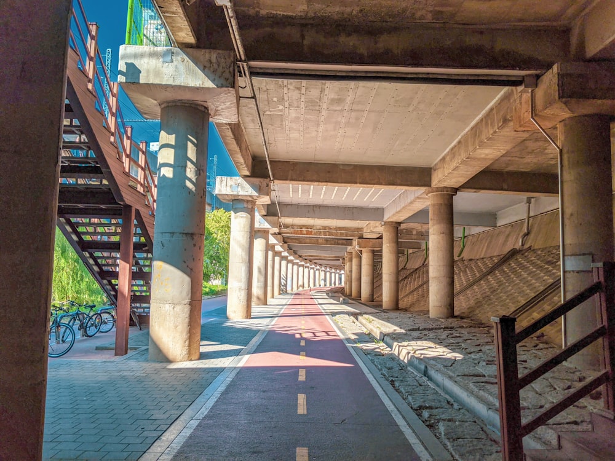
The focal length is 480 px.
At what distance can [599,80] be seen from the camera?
32.2 ft

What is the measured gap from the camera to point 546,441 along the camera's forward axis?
557 cm

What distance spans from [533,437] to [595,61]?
26.6ft

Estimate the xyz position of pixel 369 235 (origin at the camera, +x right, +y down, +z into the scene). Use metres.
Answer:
(5.42, 0.40, 41.41)

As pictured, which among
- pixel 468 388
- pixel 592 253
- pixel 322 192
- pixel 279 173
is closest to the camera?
pixel 468 388

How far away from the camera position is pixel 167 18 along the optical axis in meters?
9.26

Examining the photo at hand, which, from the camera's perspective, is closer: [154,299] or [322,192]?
[154,299]

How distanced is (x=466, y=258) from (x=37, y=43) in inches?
1399

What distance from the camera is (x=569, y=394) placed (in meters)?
4.41

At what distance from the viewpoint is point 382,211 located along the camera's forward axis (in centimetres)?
3147

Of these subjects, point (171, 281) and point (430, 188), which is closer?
point (171, 281)

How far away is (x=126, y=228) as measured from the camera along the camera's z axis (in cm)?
1173

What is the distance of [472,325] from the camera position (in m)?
17.7

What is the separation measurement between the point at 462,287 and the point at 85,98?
81.6ft

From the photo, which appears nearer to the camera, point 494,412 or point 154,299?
point 494,412

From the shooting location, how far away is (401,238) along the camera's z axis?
44.5m

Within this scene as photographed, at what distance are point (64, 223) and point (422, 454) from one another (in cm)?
1070

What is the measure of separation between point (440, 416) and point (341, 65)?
7091 mm

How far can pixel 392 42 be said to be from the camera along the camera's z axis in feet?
33.2

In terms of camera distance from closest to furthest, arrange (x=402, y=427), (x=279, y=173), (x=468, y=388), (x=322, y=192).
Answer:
(x=402, y=427) < (x=468, y=388) < (x=279, y=173) < (x=322, y=192)

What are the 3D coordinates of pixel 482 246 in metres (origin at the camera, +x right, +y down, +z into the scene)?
(12.34, 1.15, 33.66)

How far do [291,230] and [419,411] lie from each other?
35.1 metres

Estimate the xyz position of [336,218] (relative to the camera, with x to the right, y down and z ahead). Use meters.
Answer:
(1.89, -0.79, 31.55)
